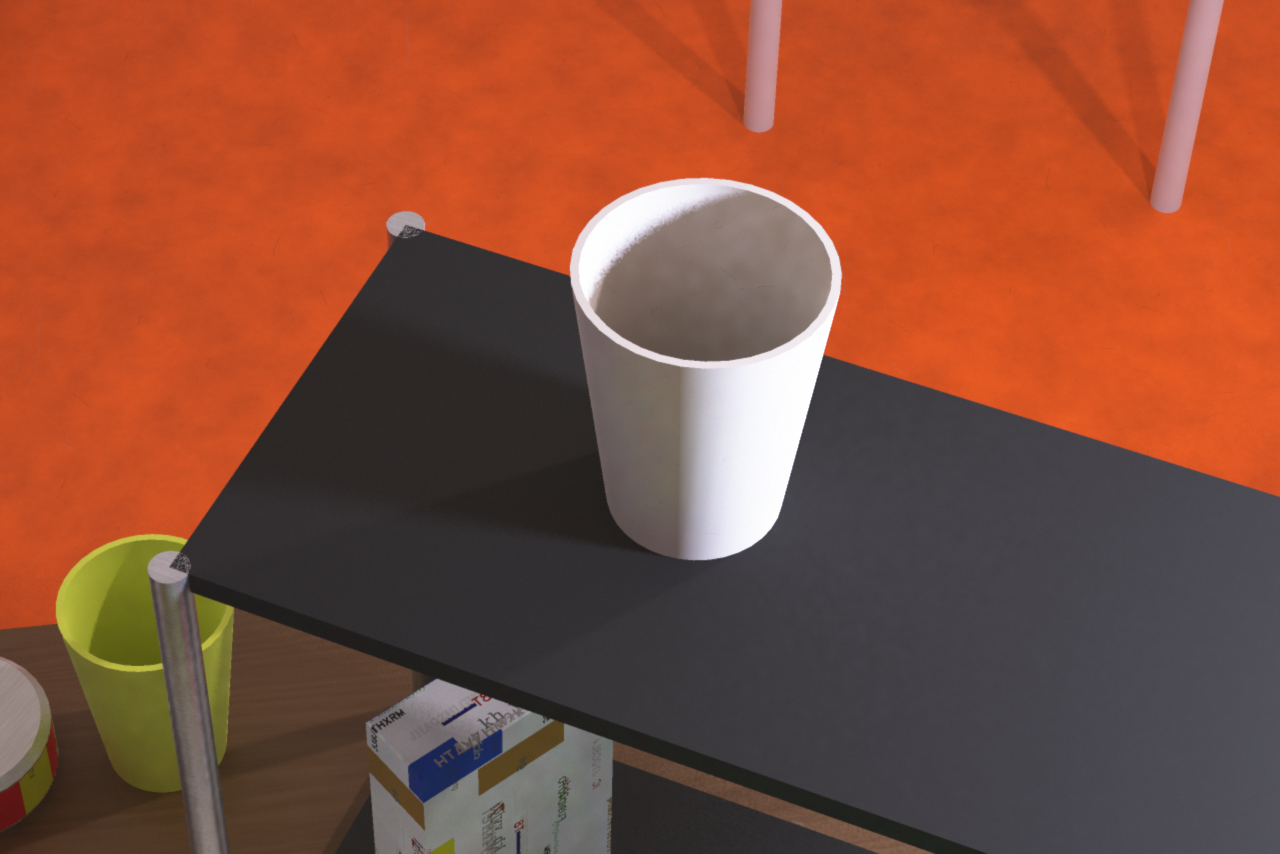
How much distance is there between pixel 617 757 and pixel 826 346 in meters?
1.281

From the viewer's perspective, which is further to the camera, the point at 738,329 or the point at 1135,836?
the point at 738,329

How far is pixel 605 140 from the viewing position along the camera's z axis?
2775 millimetres

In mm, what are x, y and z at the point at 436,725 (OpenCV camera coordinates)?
(-77, 112, 1135)

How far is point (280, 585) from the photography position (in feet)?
3.361

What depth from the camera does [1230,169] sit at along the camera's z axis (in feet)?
9.077

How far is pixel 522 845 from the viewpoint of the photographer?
3.936 ft

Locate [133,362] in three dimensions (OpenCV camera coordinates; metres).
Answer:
(-0.432, -0.055, 2.572)

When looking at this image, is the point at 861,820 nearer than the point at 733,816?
Yes

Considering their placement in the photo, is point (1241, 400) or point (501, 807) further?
point (1241, 400)

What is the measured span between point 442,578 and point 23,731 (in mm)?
356

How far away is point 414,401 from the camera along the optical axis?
3.555ft

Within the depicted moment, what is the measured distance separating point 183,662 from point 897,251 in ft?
5.547

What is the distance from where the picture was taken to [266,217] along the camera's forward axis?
269.6cm

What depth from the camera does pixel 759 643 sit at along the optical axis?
1.012 meters

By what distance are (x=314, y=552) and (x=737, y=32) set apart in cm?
190.7

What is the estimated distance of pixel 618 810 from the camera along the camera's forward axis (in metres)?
1.319
